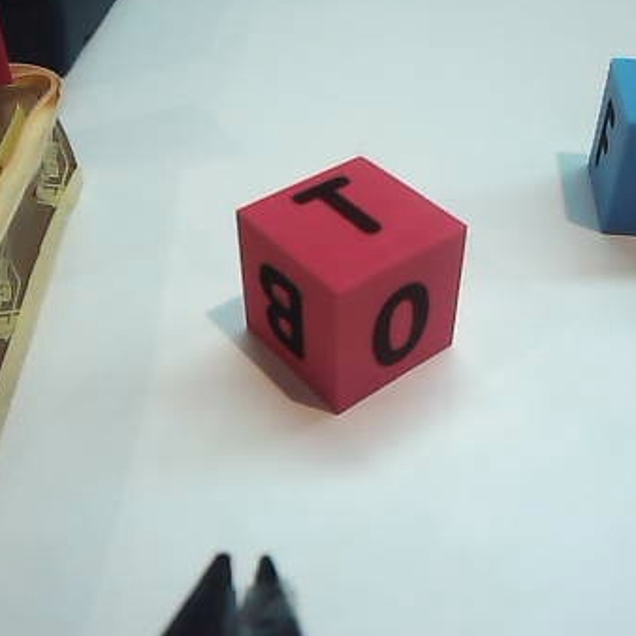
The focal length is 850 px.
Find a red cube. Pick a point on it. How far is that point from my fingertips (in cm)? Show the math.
Where the fingertips would meet: at (241, 589), depth ≈ 9.5 cm
Red cube: at (352, 262), depth ≈ 24.3 cm
Forward = object depth - fingertip depth = 24.3 - 9.5 = 14.8 cm
Right of the fingertips ≈ 1.7 cm
Down from the fingertips ≈ -3.3 cm
Distance = √(forward² + right² + down²) = √(14.8² + 1.7² + (-3.3)²) = 15.3 cm
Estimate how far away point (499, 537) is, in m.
0.231
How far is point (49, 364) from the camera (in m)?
0.284
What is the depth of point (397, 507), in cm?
23.8
